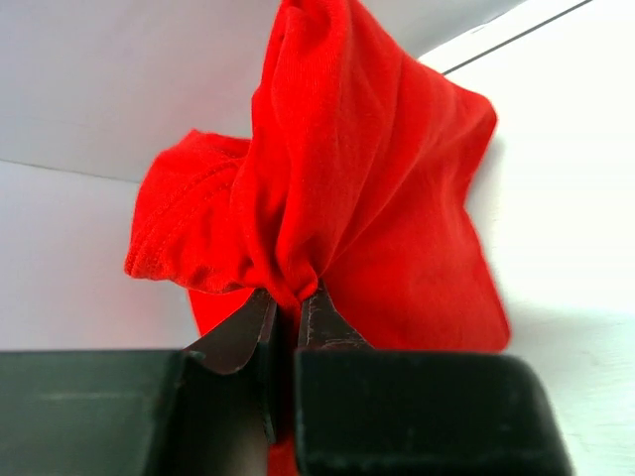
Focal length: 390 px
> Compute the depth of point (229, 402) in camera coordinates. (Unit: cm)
5.1
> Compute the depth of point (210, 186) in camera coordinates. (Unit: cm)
14.1
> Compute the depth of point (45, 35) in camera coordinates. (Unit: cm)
26.1
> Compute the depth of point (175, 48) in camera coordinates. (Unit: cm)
29.6
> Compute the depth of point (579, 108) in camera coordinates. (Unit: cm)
29.1
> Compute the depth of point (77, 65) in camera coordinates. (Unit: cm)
29.3
